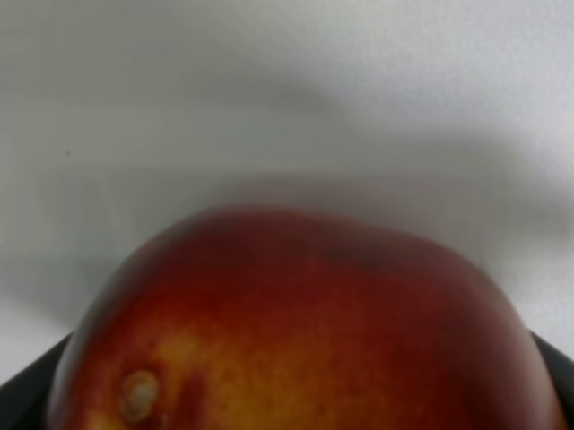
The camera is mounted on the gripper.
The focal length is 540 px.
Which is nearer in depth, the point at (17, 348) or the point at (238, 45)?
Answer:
point at (238, 45)
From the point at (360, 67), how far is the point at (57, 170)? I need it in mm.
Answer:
60
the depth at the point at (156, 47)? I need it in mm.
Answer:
95
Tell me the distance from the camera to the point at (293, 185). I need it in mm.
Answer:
103
